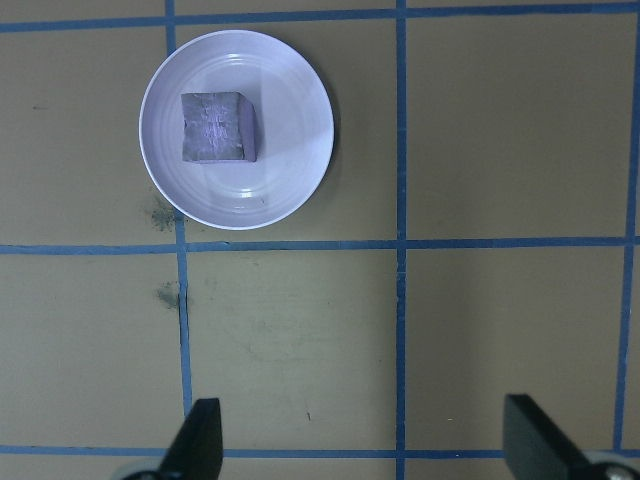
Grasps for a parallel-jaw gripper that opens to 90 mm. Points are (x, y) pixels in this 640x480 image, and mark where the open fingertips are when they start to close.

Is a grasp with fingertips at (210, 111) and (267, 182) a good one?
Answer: No

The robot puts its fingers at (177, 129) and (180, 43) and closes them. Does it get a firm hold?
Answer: No

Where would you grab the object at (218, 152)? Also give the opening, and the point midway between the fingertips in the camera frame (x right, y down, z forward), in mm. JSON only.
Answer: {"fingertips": [[182, 129], [261, 129]], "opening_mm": 80, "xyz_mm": [-103, -107, 460]}

